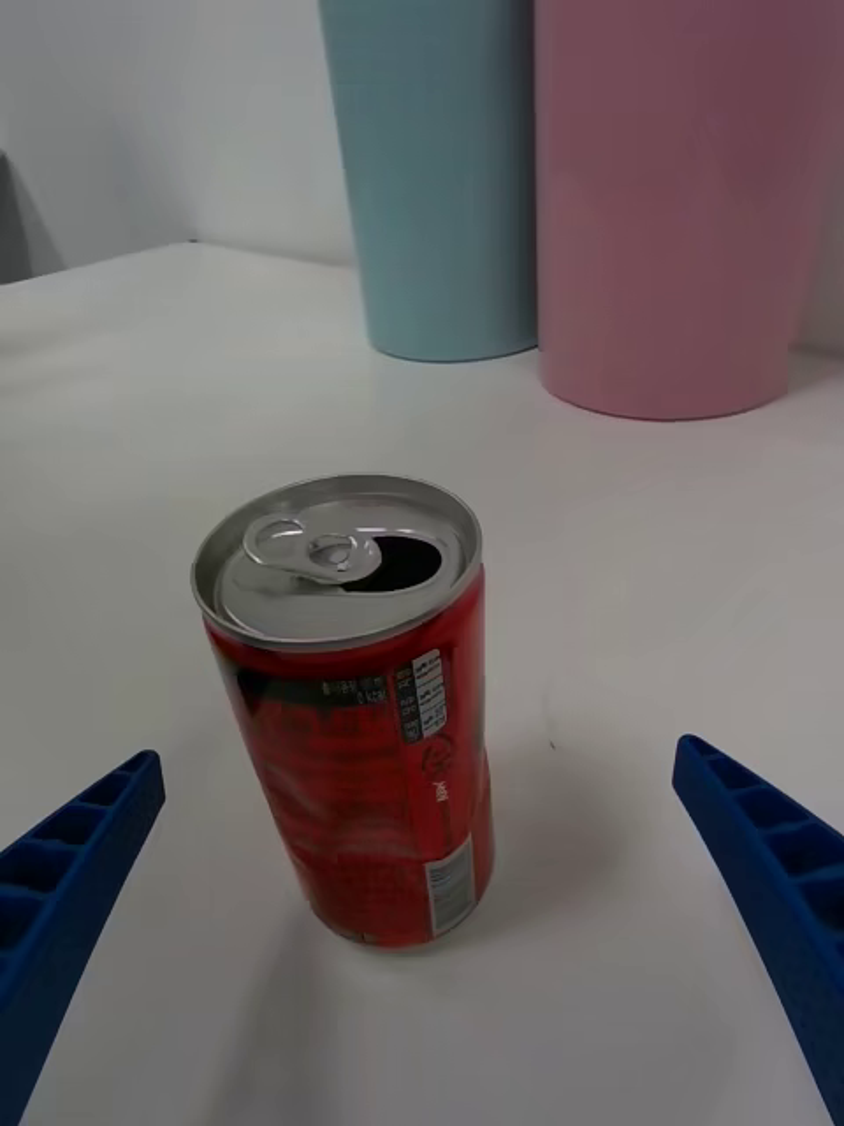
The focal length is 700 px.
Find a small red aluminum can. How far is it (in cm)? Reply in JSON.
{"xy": [361, 725], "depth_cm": 11.4}
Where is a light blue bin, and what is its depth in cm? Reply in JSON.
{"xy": [436, 166], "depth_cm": 41.1}
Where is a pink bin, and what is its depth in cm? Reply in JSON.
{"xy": [688, 192], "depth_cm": 31.6}
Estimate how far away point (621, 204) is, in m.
0.33
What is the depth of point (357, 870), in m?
0.14
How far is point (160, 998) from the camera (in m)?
0.16
